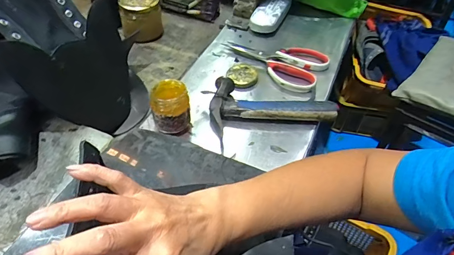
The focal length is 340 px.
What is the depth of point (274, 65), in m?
0.663
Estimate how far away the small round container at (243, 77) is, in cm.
64.3
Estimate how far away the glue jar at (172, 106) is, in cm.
53.5
